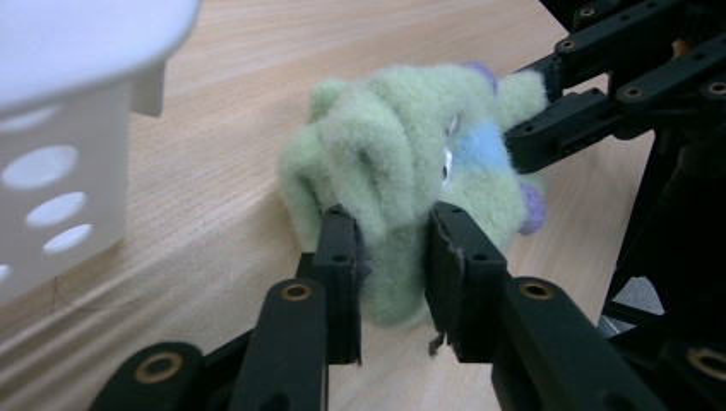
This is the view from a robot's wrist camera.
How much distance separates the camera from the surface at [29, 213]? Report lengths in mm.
The camera is 60 mm from the surface at [29, 213].

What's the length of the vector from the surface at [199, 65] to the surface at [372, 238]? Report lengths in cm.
Best guess: 10.3 cm.

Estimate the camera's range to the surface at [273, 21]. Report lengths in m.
0.173 m or so.

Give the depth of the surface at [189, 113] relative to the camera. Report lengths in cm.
It's about 12.9 cm away.

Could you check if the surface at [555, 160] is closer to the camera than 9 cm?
no

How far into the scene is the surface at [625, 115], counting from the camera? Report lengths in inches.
Somewhere near 5.1 in.

